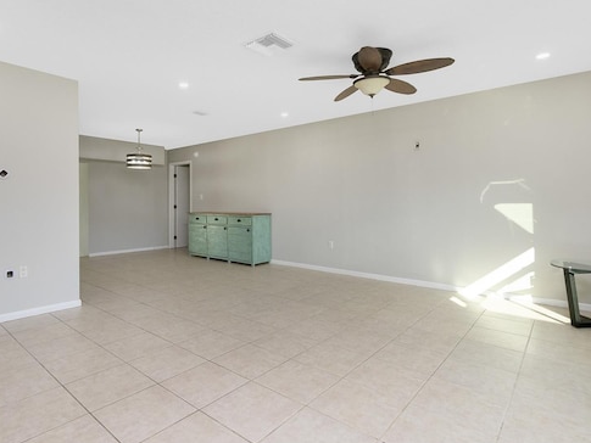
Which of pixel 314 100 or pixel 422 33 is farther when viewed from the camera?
pixel 314 100

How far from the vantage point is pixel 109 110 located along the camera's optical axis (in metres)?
4.85

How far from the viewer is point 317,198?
19.8 ft

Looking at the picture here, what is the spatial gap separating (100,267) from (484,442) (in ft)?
20.4

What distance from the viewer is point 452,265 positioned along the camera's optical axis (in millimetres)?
4800

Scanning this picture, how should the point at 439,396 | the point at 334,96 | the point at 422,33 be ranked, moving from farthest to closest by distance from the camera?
1. the point at 334,96
2. the point at 422,33
3. the point at 439,396

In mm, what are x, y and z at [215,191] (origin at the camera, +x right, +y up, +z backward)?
(-1919, 713, -7675)

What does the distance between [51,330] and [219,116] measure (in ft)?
12.6

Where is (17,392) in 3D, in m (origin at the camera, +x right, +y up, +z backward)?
(-1.80, -1.10, -2.02)

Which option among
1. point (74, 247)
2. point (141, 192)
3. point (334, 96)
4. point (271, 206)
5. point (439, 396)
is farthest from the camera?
point (141, 192)

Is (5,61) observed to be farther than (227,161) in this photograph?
No

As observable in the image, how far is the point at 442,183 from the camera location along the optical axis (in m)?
4.80

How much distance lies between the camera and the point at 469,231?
4.65m

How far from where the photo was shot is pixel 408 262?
5127 millimetres

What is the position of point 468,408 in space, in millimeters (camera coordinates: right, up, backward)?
(1006, -1101, -2148)

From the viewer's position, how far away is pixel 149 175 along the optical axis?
8.13 m

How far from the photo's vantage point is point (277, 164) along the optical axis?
21.5 ft

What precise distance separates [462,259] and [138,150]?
6802 mm

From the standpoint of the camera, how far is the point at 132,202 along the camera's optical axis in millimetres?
7793

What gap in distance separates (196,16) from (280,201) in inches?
169

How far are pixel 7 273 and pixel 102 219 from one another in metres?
4.36

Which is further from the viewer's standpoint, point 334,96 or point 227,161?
point 227,161

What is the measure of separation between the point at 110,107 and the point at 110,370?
3972mm
